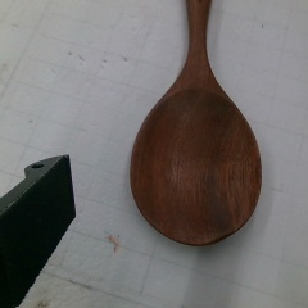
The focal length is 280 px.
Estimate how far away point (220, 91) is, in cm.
17.1
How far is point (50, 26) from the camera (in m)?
0.199
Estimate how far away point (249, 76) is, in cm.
19.1
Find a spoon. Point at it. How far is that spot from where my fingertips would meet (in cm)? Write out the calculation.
Where the fingertips would meet: at (191, 172), depth ≈ 11.4 cm
Spoon: at (195, 154), depth ≈ 16.1 cm
Forward = object depth - fingertip depth = 16.1 - 11.4 = 4.7 cm
Right of the fingertips ≈ 0.6 cm
Down from the fingertips ≈ -0.7 cm
Straight-line distance = √(forward² + right² + down²) = √(4.7² + 0.6² + (-0.7)²) = 4.8 cm
